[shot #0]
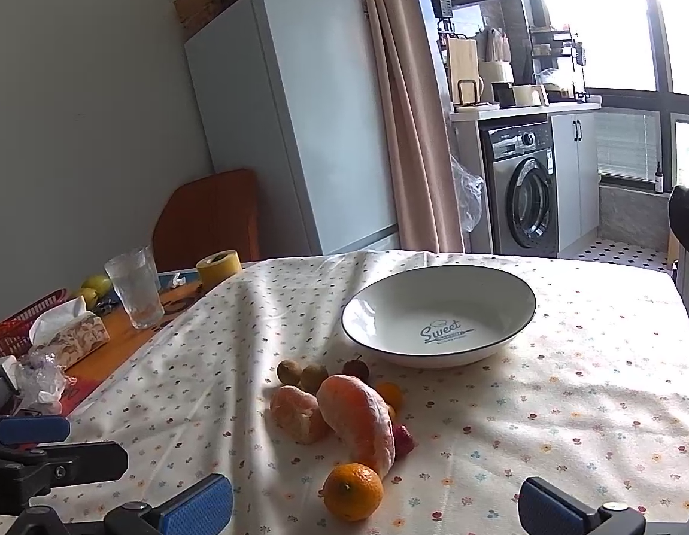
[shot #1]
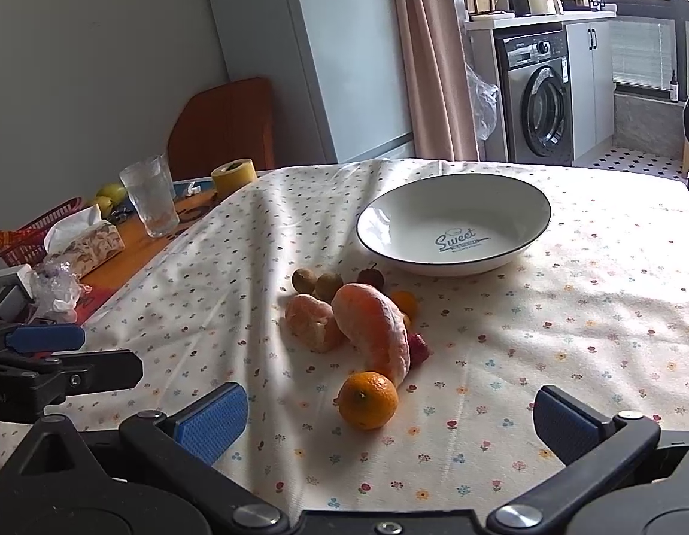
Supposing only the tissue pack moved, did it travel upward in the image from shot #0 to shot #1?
yes
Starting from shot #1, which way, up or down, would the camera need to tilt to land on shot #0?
up
